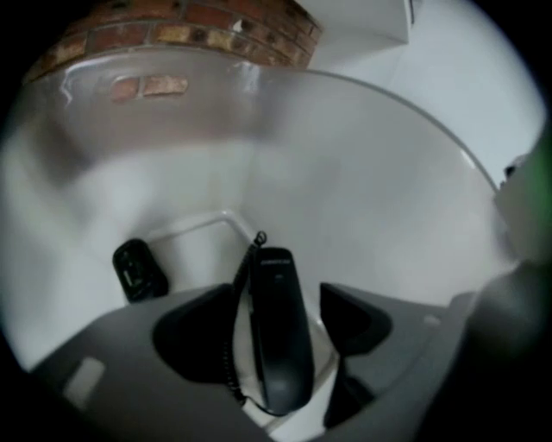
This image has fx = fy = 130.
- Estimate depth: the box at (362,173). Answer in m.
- approx. 0.086 m
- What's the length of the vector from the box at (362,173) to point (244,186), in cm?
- approx. 16.5 cm
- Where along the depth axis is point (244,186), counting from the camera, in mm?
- approx. 199 mm
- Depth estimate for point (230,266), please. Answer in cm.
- approx. 18.1 cm
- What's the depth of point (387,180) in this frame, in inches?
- approx. 3.0 in
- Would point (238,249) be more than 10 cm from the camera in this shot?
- yes
